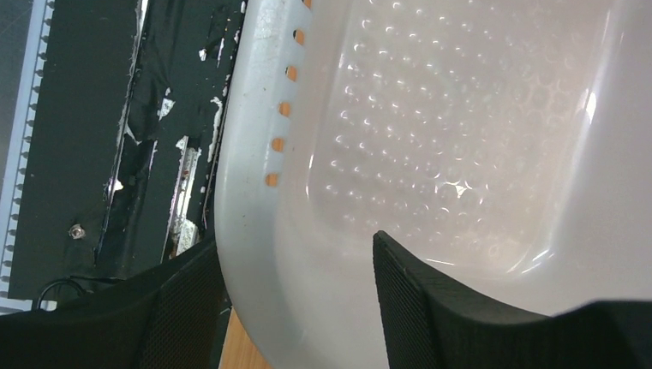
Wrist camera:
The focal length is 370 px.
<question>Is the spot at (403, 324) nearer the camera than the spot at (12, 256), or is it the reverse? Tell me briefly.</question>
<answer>It's the spot at (403, 324).</answer>
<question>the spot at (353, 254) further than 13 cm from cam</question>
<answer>Yes</answer>
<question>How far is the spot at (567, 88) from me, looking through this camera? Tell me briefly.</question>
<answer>The spot at (567, 88) sits about 30 cm away.</answer>
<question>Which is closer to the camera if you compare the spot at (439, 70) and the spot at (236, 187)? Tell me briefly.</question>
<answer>It looks like the spot at (236, 187) is nearer.</answer>
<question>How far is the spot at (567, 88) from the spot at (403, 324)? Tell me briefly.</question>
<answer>Best guess: 29 cm.</answer>
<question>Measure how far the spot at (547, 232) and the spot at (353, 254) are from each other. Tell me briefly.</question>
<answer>My estimate is 16 cm.</answer>
